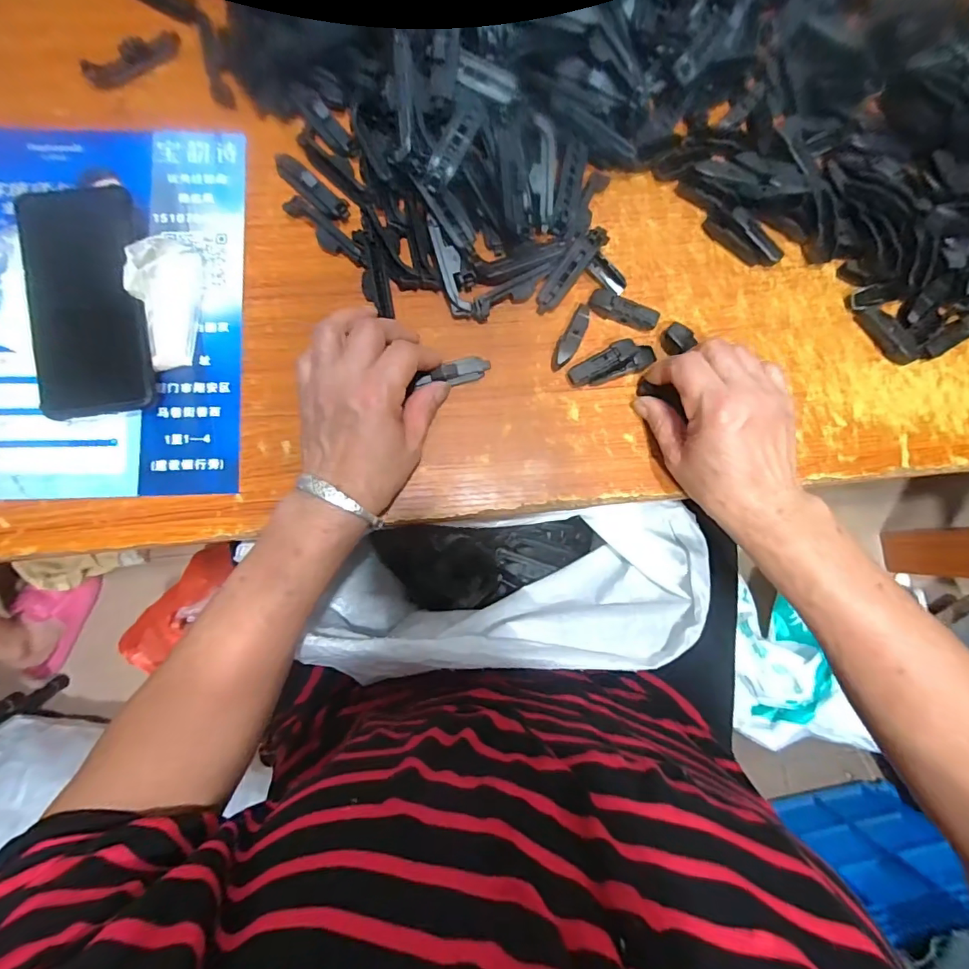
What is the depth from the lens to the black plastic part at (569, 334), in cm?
37.2
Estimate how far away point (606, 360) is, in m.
0.357
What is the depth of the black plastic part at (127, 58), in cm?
37.9
